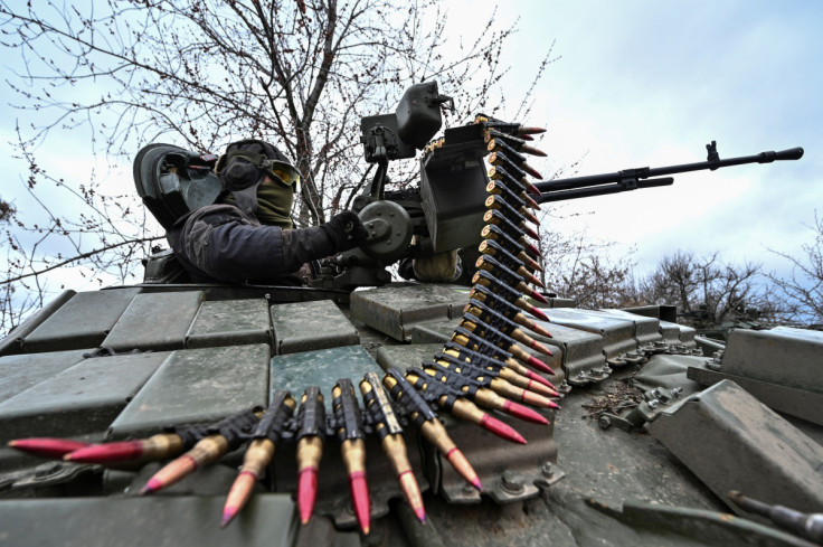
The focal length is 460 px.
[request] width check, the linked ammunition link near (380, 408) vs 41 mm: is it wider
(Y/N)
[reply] N
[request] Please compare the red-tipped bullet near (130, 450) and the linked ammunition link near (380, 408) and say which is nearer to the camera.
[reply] the red-tipped bullet
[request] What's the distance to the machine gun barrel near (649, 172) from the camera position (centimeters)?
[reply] The camera is 133.0 cm from the machine gun barrel near (649, 172).
